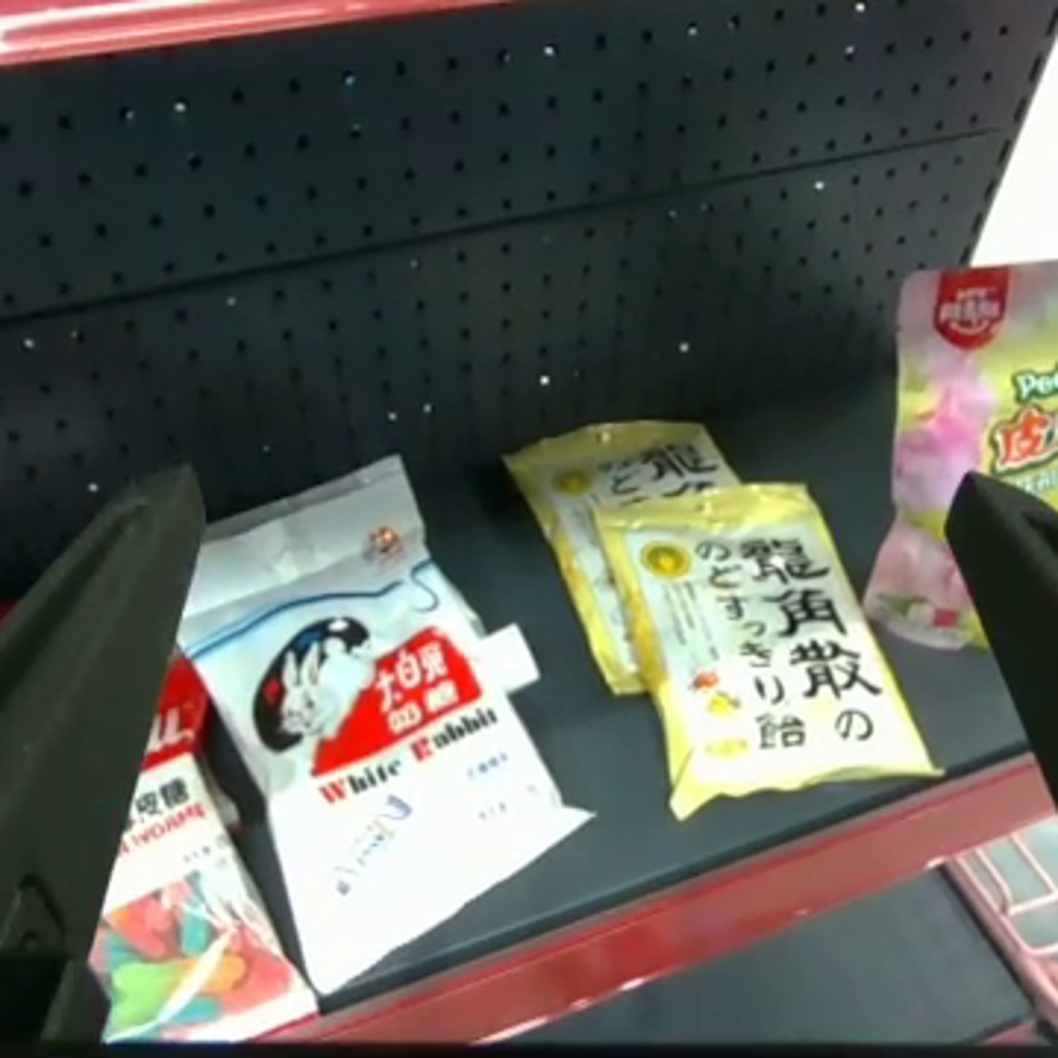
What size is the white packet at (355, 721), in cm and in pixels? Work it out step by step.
Actual size ~ 22.1 cm
Opposite edges: (246, 516), (454, 908)
Apparent size = sqrt((454 - 246)**2 + (908 - 516)**2) = 444 px
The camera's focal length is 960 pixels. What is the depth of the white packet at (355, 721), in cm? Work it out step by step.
Distance from the camera = focal length * actual size / apparent size = 960 * 22.1 / 444 = 47.8 cm
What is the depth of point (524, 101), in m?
0.472
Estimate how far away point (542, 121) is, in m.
0.482
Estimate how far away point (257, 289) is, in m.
0.487
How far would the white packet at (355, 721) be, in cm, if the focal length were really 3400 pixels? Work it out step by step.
Distance from the camera = focal length * actual size / apparent size = 3400 * 22.1 / 444 = 169.2 cm
